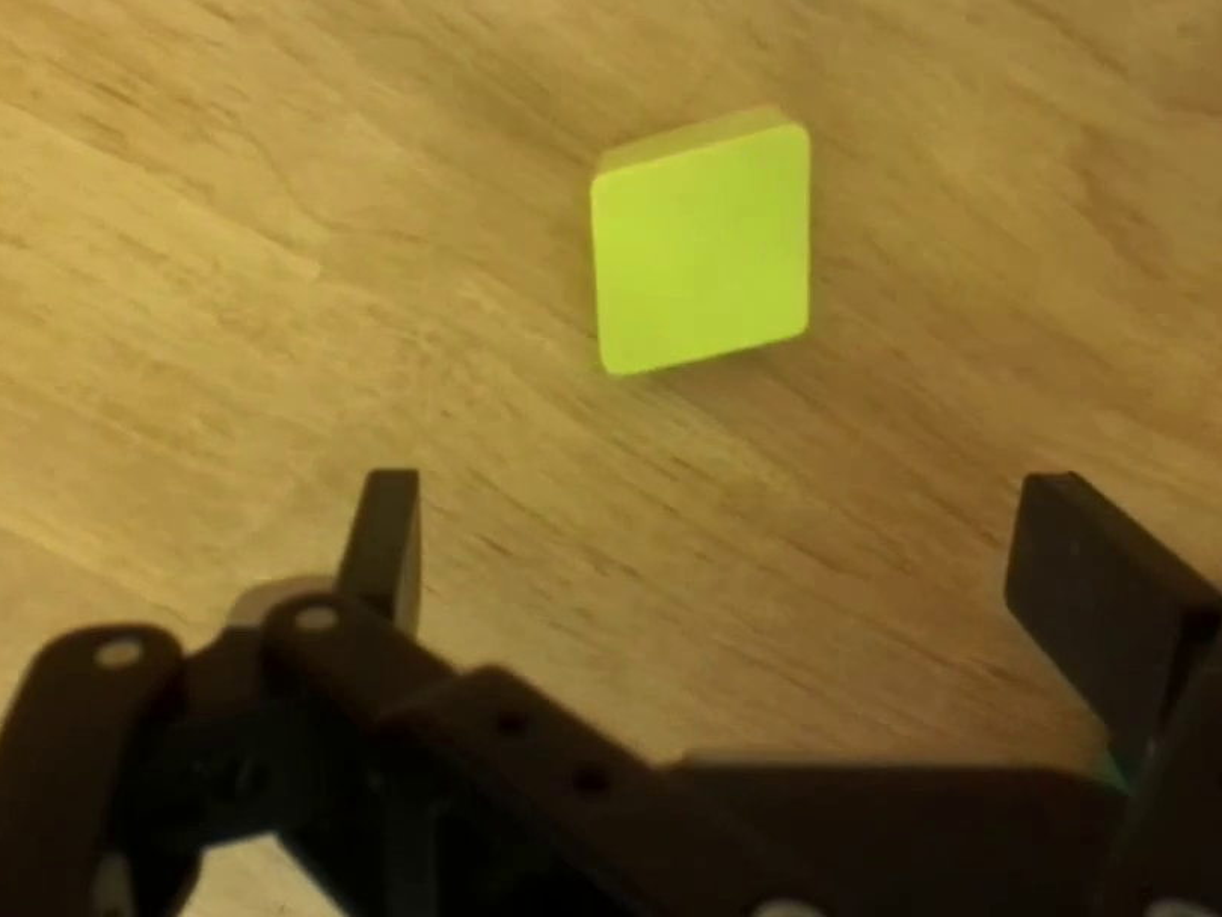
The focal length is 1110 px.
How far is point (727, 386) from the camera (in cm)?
18.9
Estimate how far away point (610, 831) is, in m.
0.078
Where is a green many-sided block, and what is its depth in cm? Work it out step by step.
Location: (699, 195)
Edges: (593, 247), (807, 235)
Apparent size = √((807 − 593)² + (247 − 235)²) = 214 px
True size ≈ 2.8 cm
Depth = focal length × true size ÷ apparent size = 1110 × 2.8 ÷ 214 = 14.5 cm
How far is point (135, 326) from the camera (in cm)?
19.8
